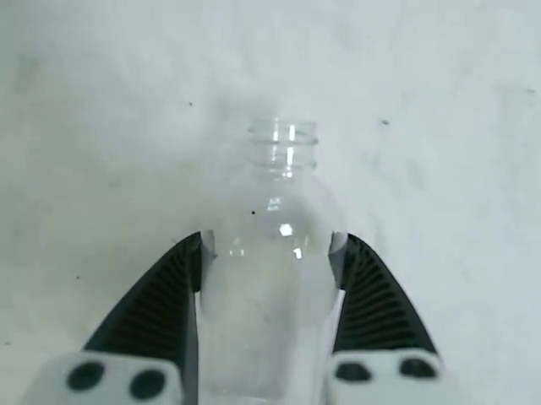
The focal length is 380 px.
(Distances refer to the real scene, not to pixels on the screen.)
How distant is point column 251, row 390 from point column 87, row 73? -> Somewhere around 4.9 inches.
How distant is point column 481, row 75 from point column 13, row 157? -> Somewhere around 6.1 inches.
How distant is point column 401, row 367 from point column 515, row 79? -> Somewhere around 4.0 inches.
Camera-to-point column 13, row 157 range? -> It's roughly 5.1 inches from the lens.
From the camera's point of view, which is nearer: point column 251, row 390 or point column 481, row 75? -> Point column 481, row 75.
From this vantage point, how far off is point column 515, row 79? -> Around 4.8 inches.
